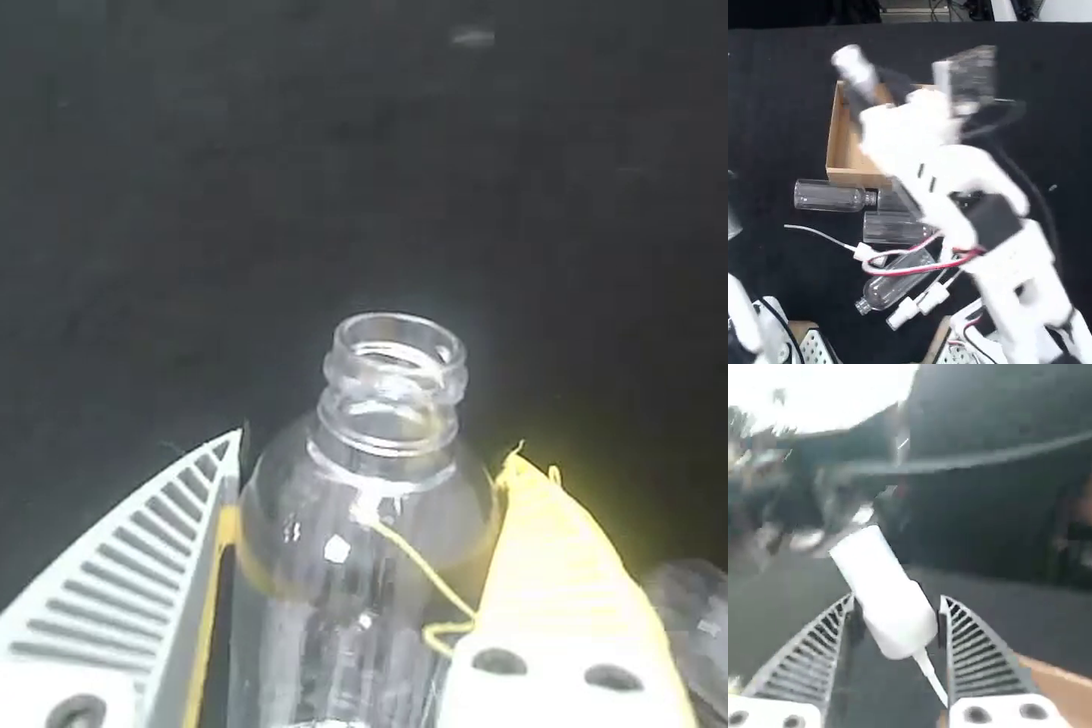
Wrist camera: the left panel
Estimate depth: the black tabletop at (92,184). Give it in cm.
21.3 centimeters
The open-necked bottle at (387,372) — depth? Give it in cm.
11.3 centimeters
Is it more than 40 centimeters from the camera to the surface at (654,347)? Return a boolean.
False
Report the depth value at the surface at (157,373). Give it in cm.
21.1 centimeters
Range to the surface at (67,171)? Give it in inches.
8.4 inches
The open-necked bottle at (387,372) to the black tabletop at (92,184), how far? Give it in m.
0.145 meters
